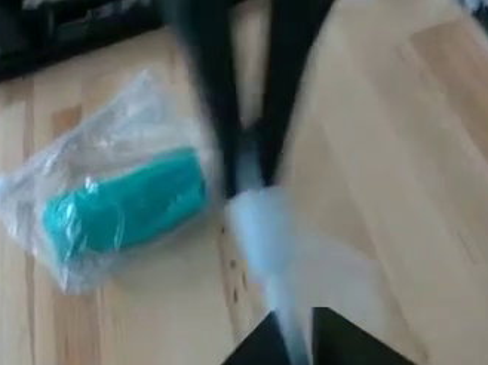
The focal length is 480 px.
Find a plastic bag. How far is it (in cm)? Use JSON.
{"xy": [107, 190], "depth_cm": 29.4}
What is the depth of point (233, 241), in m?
0.314
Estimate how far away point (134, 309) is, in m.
0.304
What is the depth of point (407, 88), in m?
0.348
